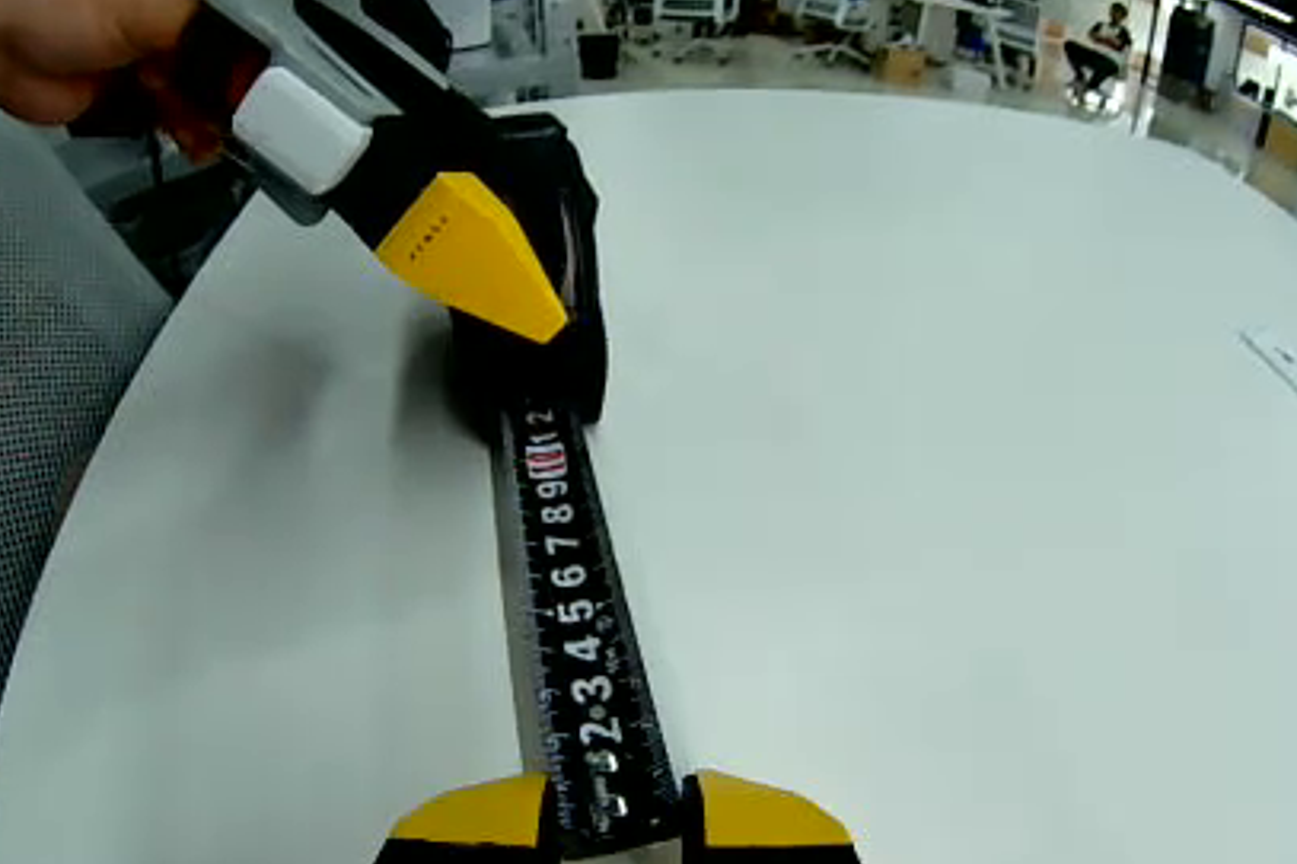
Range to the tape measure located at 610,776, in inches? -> About 4.3 inches
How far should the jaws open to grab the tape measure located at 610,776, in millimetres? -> About 24 millimetres
